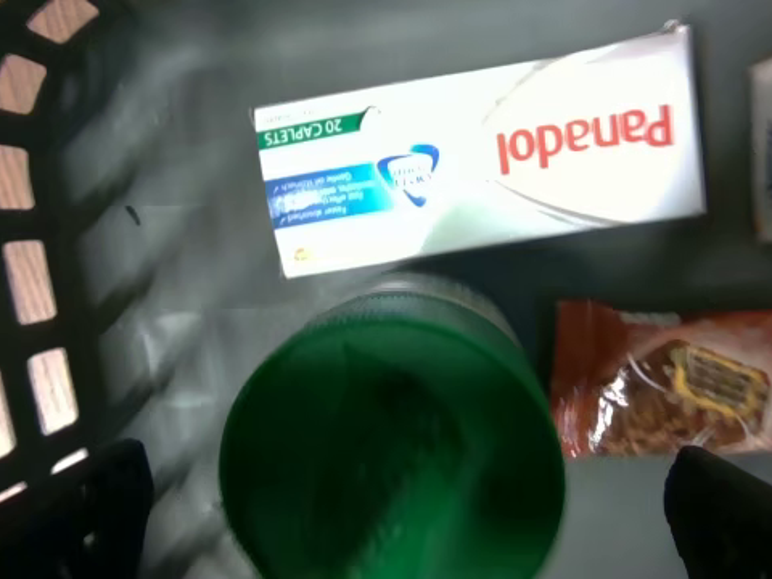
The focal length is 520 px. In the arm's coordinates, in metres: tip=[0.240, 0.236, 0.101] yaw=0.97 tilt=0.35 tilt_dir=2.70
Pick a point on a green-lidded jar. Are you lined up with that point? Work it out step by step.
Green-lidded jar: pixel (394, 460)
Where the gripper would land: (405, 474)
Error right in the picture ≈ -0.002 m
Error up in the picture ≈ 0.005 m
Picture right, in the arm's axes = (cos(yaw), sin(yaw)) = (cos(0.97), sin(0.97)) = (0.565, 0.825)
Picture up, in the arm's axes = (-sin(yaw), cos(yaw)) = (-0.825, 0.565)
Move = error right × picture right + error up × picture up = -0.002 × (0.565, 0.825) + 0.005 × (-0.825, 0.565) = (-0.005, 0.001) m
Goal = tip + move = (0.240, 0.236) + (-0.005, 0.001) = (0.235, 0.237) m
Length of the move = √((-0.005)² + 0.001²) = 0.005 m
Lined up (within 0.02 m)? 0.005 < 0.02, so yes
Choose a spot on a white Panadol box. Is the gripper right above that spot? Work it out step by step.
White Panadol box: pixel (544, 147)
Where the gripper would land: (405, 474)
Error right in the picture ≈ 0.034 m
Error up in the picture ≈ 0.068 m
Picture right, in the arm's axes = (cos(yaw), sin(yaw)) = (cos(0.97), sin(0.97)) = (0.565, 0.825)
Picture up, in the arm's axes = (-sin(yaw), cos(yaw)) = (-0.825, 0.565)
Move = error right × picture right + error up × picture up = 0.034 × (0.565, 0.825) + 0.068 × (-0.825, 0.565) = (-0.037, 0.066) m
Goal = tip + move = (0.240, 0.236) + (-0.037, 0.066) = (0.203, 0.302) m
Length of the move = √((-0.037)² + 0.066²) = 0.076 m
Lined up (within 0.02 m)? 0.076 ≥ 0.02, so no
